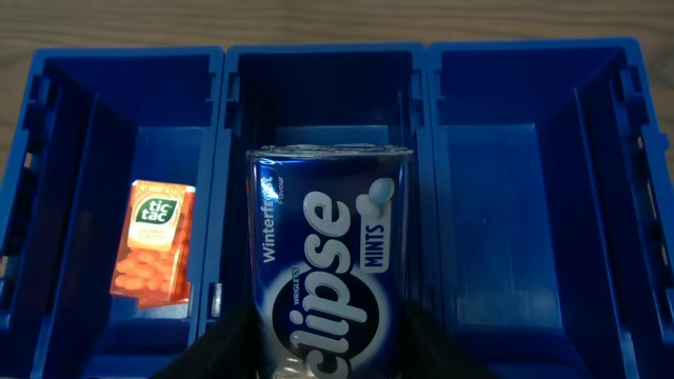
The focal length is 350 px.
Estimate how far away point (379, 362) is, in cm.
6.2
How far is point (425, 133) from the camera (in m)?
0.157
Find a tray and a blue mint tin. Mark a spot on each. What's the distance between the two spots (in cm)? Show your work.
Tray: pixel (223, 96), depth ≈ 16.5 cm
Blue mint tin: pixel (329, 232), depth ≈ 7.0 cm
Gap across the image ≈ 7.5 cm
Depth gap = 16.5 − 7.0 = 9.5 cm
Distance = √(gap across the image² + depth gap²) = √(7.5² + 9.5²) = 12.1 cm
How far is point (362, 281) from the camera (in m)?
0.072
